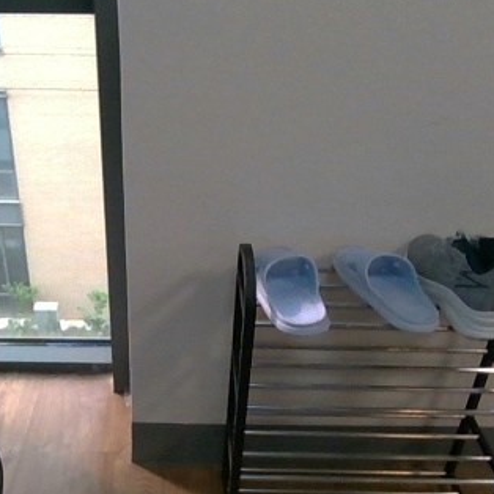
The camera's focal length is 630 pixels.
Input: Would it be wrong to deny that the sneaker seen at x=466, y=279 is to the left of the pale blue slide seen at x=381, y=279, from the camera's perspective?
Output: No
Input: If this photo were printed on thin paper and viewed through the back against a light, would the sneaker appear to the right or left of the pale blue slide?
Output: Left
